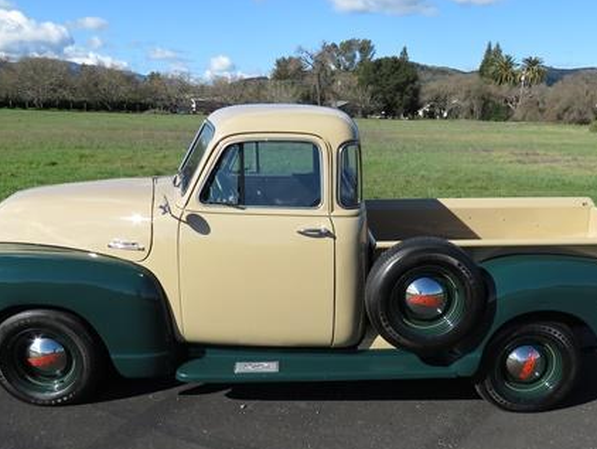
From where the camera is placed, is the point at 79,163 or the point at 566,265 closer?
the point at 566,265

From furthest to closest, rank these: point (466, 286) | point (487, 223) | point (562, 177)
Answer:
point (562, 177), point (487, 223), point (466, 286)

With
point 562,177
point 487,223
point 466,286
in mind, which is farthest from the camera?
point 562,177

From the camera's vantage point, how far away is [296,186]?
395 centimetres

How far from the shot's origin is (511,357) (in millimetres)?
3933

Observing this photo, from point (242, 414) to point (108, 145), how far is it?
23.4 meters

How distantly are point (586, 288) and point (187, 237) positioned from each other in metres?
2.46

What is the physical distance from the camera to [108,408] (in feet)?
12.9

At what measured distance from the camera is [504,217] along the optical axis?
5.39 metres

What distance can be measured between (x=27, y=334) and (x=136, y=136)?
29687mm

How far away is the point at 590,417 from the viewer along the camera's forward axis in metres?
3.95

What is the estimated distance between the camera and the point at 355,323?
12.8ft

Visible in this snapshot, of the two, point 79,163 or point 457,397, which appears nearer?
point 457,397

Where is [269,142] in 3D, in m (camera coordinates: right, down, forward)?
(-0.18, -0.51, 3.94)

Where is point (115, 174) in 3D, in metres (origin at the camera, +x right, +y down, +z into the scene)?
(-4.37, -1.17, 15.17)

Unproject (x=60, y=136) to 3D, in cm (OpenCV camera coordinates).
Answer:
(-1139, -416, 3058)

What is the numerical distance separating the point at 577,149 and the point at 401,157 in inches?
493

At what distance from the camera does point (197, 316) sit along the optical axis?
3.89m

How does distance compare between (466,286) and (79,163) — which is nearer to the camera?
(466,286)

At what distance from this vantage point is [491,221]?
5391 mm

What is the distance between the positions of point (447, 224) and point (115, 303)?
292 cm

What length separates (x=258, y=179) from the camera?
3.92 metres

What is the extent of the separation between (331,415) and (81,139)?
27.3m
